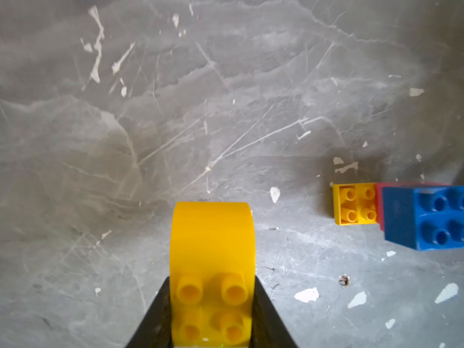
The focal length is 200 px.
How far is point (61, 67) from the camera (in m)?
0.170
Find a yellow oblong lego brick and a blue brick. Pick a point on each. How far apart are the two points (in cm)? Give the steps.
Yellow oblong lego brick: pixel (212, 247), depth: about 7.2 cm
Blue brick: pixel (425, 213), depth: about 11.2 cm
Difference across the image: about 12.1 cm
Depth difference = 11.2 - 7.2 = 4.0 cm
Total distance = sqrt(difference across the image^2 + depth difference^2) = sqrt(12.1^2 + 4.0^2) = 12.7 cm
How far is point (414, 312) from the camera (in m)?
0.187
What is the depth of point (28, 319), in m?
0.163
